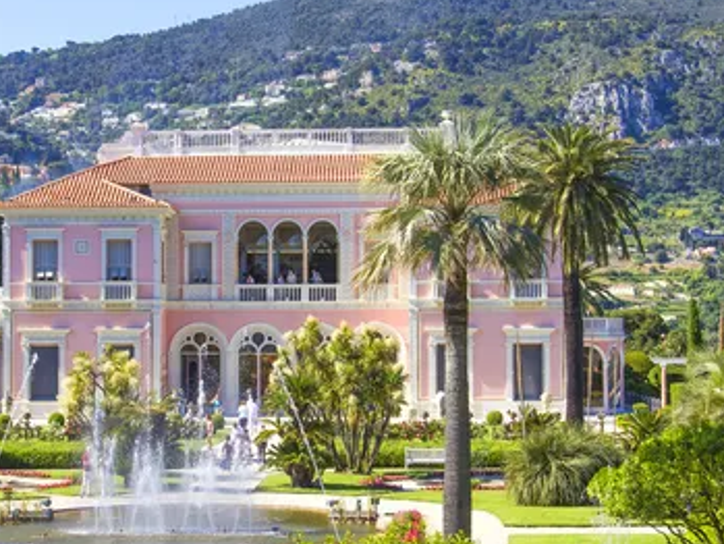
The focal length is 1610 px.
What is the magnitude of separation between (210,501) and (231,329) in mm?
20262

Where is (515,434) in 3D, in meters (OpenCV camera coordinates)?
(4.17, 4.43, 43.96)

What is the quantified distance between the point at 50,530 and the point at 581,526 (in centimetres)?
980

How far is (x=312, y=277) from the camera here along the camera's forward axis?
54.5 meters

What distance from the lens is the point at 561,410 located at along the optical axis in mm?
50462

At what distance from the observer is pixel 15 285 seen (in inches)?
2045

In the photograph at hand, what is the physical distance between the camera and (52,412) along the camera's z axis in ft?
163

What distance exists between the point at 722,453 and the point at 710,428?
0.59 m

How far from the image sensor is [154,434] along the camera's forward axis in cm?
3916

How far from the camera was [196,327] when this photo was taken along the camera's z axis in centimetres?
5319

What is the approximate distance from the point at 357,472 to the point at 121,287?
14.6m

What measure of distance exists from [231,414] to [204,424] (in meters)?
5.53

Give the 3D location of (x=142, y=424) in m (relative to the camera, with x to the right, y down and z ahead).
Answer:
(-5.36, 3.71, 39.06)

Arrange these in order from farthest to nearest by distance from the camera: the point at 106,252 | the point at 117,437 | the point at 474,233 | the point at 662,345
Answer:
the point at 662,345 → the point at 106,252 → the point at 117,437 → the point at 474,233

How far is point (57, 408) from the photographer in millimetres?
50717

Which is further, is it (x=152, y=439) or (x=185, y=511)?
(x=152, y=439)

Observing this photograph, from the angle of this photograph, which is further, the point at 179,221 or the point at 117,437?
the point at 179,221

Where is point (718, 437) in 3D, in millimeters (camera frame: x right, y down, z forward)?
(4402, 2038, 20080)

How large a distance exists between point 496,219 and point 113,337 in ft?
103

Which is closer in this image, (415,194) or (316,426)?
(415,194)

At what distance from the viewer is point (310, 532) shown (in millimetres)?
29286

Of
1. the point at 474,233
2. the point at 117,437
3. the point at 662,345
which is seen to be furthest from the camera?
the point at 662,345

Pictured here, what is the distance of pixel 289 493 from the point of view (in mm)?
35901
